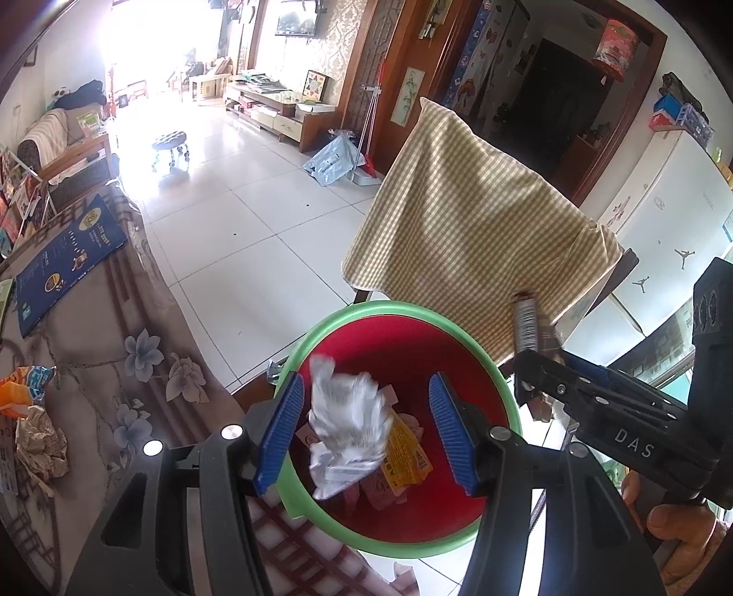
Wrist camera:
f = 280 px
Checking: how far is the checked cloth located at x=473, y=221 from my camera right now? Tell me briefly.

Depth: 42.1 cm.

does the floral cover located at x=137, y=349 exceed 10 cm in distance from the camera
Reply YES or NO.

YES

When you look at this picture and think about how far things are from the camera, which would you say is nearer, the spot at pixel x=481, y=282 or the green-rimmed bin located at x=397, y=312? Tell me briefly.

Closer: the green-rimmed bin located at x=397, y=312

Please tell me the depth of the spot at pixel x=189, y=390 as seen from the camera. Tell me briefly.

Roughly 23.5 cm.

